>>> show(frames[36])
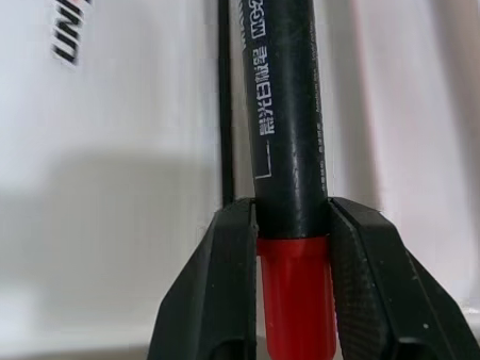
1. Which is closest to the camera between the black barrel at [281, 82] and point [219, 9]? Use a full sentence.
Depth-wise, of the black barrel at [281, 82] and point [219, 9], the nearer is the black barrel at [281, 82].
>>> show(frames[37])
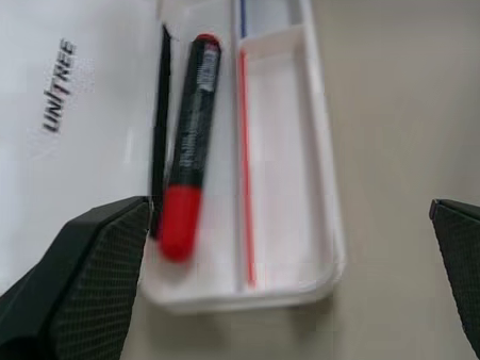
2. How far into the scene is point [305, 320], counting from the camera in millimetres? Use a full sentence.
Point [305, 320] lies at roughly 154 mm from the camera.
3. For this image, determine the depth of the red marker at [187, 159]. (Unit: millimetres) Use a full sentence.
The red marker at [187, 159] has a depth from the camera of 175 mm.
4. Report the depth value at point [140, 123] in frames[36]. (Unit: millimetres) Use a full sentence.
Point [140, 123] in frames[36] is at a depth of 114 mm.
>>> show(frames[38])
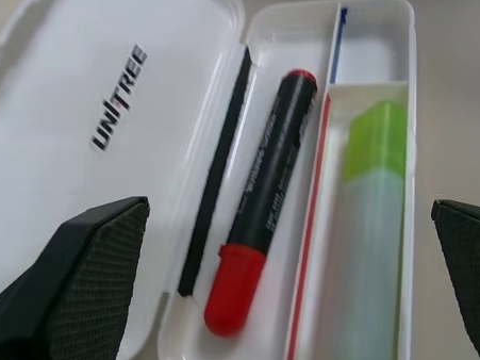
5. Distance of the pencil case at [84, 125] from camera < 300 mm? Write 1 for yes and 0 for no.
1
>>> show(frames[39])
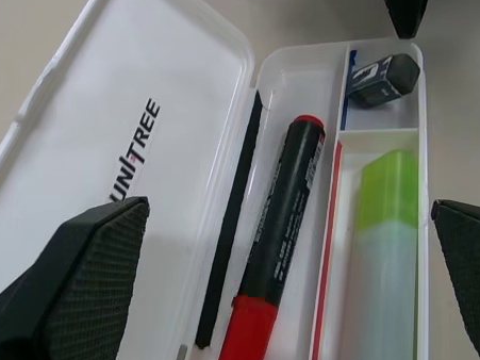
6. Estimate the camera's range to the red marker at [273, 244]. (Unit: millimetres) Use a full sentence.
The estimated depth of the red marker at [273, 244] from the camera is 157 mm.
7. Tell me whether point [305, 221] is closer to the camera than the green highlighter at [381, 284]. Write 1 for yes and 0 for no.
0
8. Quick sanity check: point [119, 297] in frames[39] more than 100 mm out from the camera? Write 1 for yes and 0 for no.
0
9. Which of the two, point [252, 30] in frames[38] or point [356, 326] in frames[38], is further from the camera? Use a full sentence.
Between point [252, 30] in frames[38] and point [356, 326] in frames[38], the one lying at greater depth is point [252, 30] in frames[38].
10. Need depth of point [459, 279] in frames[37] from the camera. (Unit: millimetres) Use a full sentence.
The camera sees point [459, 279] in frames[37] at a depth of 87 mm.
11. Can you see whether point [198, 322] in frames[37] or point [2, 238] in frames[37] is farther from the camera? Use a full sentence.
Out of point [198, 322] in frames[37] and point [2, 238] in frames[37], the one further from the camera is point [198, 322] in frames[37].
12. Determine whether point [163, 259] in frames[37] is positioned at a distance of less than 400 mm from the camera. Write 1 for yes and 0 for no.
1
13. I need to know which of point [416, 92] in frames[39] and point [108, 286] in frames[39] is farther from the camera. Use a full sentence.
Comparing how far point [416, 92] in frames[39] and point [108, 286] in frames[39] are from the camera, the farther is point [416, 92] in frames[39].
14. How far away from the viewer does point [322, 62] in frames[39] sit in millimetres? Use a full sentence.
Looking through the camera, point [322, 62] in frames[39] is about 207 mm away.
